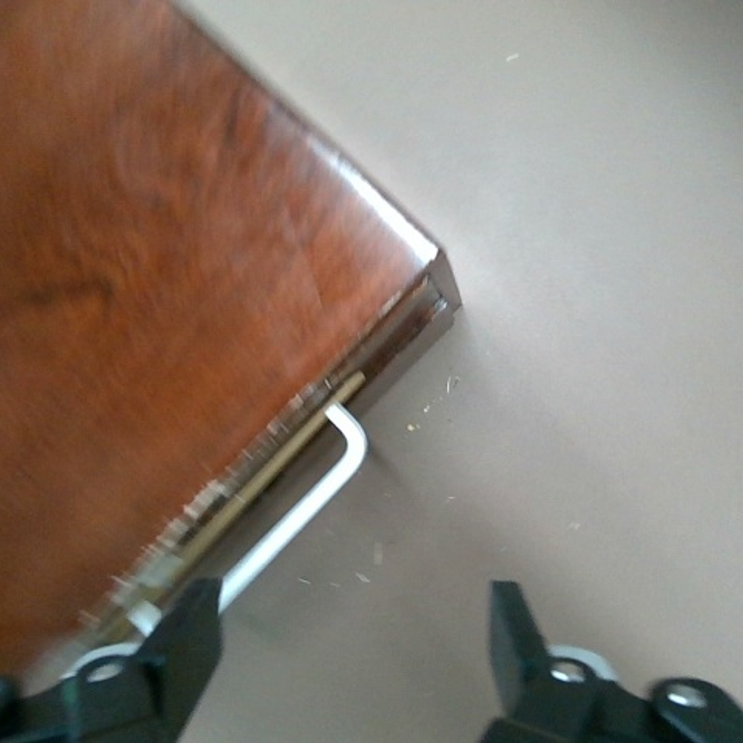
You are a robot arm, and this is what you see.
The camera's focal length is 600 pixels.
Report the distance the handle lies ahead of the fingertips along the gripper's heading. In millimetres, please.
184 mm
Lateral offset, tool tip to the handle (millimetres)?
26 mm to the left
